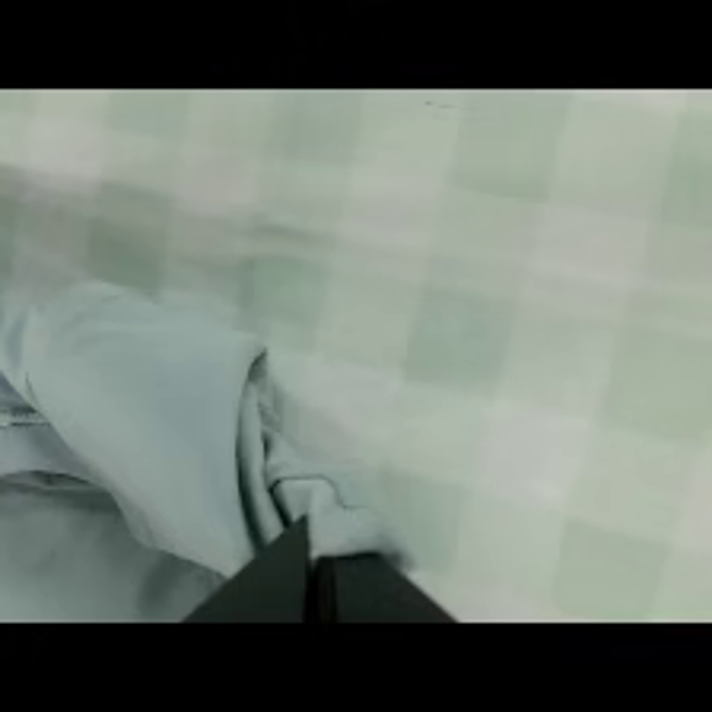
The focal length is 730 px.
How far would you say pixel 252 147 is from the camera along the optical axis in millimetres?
315

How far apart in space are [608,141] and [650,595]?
176 mm

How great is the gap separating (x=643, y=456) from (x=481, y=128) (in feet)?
0.47

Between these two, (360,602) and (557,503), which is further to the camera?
(557,503)

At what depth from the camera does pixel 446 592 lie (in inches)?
12.22

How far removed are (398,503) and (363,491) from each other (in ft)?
0.05

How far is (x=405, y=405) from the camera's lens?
308mm

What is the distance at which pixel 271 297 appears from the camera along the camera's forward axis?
32.0 cm

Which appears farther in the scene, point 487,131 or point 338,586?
point 487,131

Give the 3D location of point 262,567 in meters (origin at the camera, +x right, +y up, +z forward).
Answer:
(-0.010, -0.037, 0.156)

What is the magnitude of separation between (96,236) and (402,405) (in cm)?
16.3

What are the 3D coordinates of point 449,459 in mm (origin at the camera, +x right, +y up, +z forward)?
(59, -26, 304)

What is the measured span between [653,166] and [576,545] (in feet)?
0.48

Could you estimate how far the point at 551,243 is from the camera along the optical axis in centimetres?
28.4

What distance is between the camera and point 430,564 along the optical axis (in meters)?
0.31

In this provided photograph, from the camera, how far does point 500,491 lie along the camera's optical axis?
0.981 ft

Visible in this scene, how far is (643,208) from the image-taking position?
27.4cm

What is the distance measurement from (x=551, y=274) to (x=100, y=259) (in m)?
0.20

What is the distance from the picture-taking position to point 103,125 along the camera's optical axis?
0.34 m

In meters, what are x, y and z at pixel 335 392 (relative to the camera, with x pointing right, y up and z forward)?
(0.011, 0.002, 0.316)
